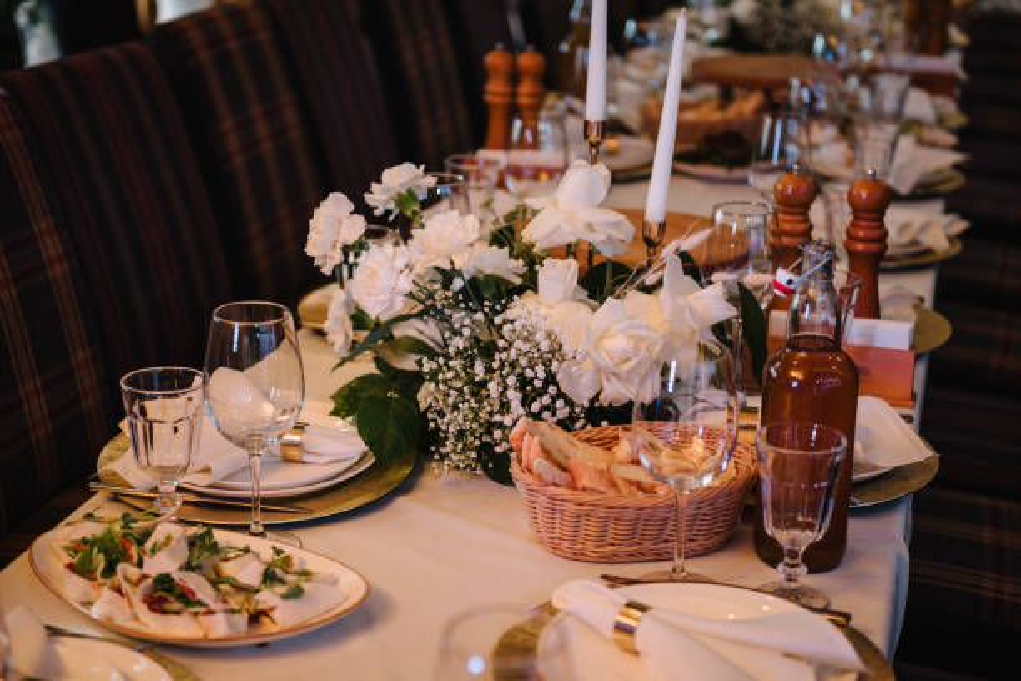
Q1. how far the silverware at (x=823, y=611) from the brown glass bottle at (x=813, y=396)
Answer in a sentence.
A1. The brown glass bottle at (x=813, y=396) lies at a distance from the silverware at (x=823, y=611) of about 0.19 m.

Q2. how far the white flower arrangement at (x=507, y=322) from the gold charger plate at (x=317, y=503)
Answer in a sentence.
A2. The gold charger plate at (x=317, y=503) lies at a distance from the white flower arrangement at (x=507, y=322) of about 0.25 m.

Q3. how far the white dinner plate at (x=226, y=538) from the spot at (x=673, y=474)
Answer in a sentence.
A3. The spot at (x=673, y=474) lies at a distance from the white dinner plate at (x=226, y=538) of about 0.39 m.

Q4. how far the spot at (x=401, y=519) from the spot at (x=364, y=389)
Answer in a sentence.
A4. The spot at (x=364, y=389) lies at a distance from the spot at (x=401, y=519) of about 0.19 m.

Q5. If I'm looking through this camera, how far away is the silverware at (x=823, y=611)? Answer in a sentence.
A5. The distance from the camera to the silverware at (x=823, y=611) is 1.54 m.

